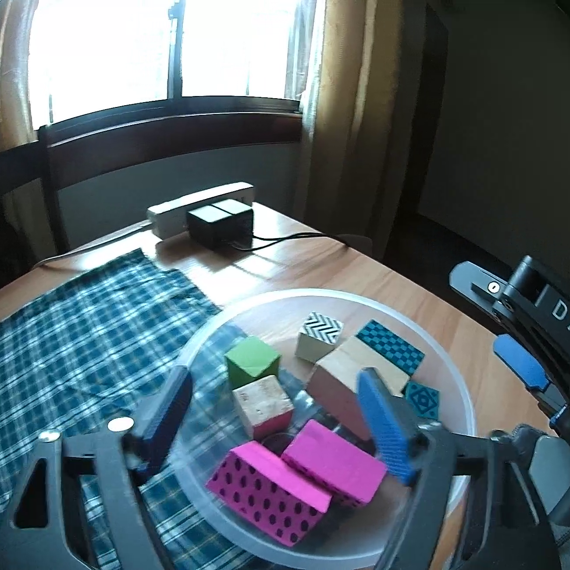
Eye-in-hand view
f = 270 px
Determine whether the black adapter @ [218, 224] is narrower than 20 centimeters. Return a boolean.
true
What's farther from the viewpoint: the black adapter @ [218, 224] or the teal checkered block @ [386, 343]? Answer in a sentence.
Comparing the black adapter @ [218, 224] with the teal checkered block @ [386, 343], the object at greater depth is the black adapter.
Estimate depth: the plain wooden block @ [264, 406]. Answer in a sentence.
From the lens, the plain wooden block @ [264, 406] is about 15.9 centimeters away.
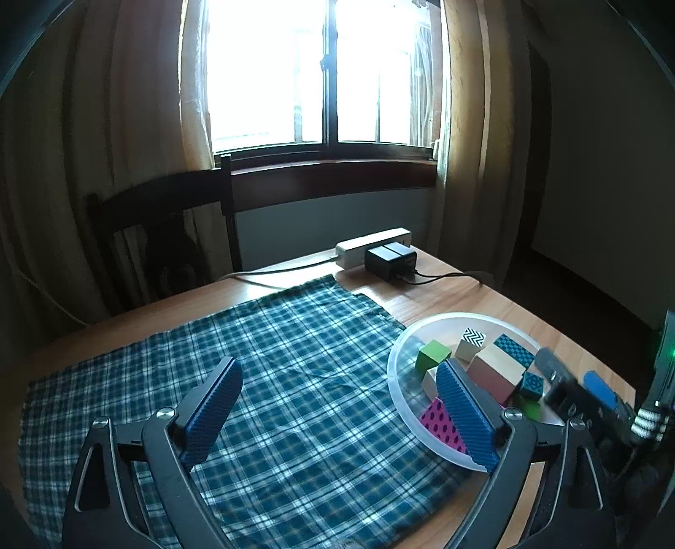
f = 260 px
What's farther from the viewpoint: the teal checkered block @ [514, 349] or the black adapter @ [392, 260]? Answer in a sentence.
Comparing the teal checkered block @ [514, 349] with the black adapter @ [392, 260], the object at greater depth is the black adapter.
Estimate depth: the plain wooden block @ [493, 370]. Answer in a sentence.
From the lens, the plain wooden block @ [493, 370] is about 23.0 centimeters away.
